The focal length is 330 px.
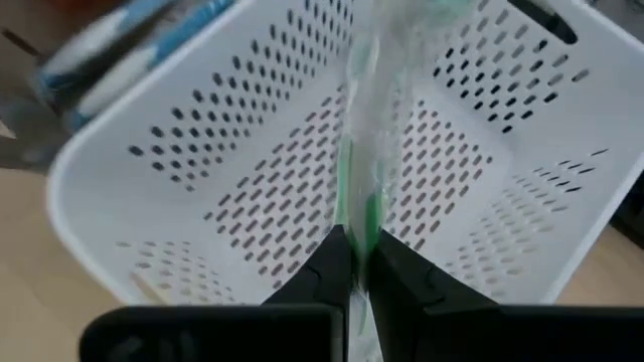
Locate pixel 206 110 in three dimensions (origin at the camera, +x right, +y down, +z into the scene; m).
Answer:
(-0.051, -0.032, 0.143)

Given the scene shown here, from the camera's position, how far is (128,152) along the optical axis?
123mm

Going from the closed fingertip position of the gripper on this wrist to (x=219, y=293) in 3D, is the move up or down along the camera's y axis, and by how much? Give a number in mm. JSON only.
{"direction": "down", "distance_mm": 35}

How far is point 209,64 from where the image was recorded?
12.8cm

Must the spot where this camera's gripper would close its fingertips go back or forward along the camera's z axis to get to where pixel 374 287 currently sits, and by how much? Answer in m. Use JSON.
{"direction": "back", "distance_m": 0.022}

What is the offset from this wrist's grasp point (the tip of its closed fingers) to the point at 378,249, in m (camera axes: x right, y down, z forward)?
(0.004, -0.001, -0.025)

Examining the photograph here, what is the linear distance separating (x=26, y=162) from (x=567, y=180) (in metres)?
0.289

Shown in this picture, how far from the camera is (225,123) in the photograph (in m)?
0.159

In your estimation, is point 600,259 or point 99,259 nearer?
point 99,259

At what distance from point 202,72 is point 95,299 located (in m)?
0.141

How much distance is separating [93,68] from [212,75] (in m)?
0.106

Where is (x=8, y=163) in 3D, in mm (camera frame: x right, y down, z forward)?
(-185, -11, 189)

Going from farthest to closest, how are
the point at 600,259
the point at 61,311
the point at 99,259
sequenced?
the point at 600,259
the point at 61,311
the point at 99,259

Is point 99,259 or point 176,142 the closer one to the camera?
point 99,259

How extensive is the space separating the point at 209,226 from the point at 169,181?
0.040 meters

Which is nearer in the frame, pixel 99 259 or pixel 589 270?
pixel 99 259

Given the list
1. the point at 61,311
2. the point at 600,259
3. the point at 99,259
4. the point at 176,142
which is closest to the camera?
the point at 99,259

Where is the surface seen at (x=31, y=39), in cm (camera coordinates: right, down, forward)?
(-19.1, -9.4, 21.2)

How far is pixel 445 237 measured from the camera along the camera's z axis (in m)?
0.190

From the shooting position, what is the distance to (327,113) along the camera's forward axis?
205mm

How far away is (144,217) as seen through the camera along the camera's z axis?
143 millimetres

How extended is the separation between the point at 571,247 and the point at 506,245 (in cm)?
3.5

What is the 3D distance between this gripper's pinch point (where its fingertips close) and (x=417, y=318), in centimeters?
5.1

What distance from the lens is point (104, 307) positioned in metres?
0.175

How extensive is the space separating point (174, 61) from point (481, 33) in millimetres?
143

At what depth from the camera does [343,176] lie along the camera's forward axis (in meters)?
0.195

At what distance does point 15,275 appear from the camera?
0.582ft
